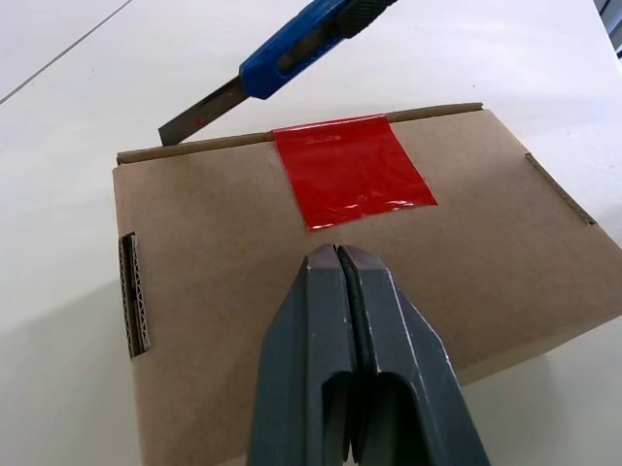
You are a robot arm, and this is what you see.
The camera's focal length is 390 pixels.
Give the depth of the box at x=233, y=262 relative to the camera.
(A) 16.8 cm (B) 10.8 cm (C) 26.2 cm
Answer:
B
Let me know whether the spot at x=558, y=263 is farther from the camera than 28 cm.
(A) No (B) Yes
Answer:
A
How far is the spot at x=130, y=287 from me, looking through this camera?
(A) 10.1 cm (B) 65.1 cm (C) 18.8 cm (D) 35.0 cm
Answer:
A
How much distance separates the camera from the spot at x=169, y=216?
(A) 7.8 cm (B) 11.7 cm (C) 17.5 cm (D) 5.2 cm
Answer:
B
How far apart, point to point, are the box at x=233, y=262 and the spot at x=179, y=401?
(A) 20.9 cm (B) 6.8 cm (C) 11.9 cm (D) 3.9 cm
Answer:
D
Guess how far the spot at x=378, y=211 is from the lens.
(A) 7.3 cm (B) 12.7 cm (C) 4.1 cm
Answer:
B
